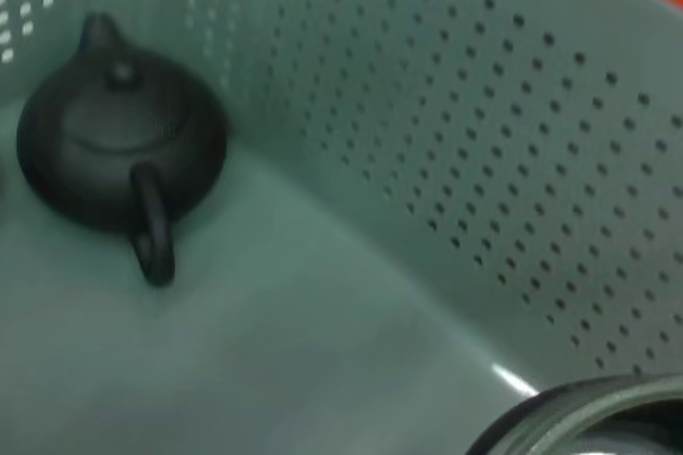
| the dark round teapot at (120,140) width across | 77 mm |
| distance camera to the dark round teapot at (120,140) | 370 mm |
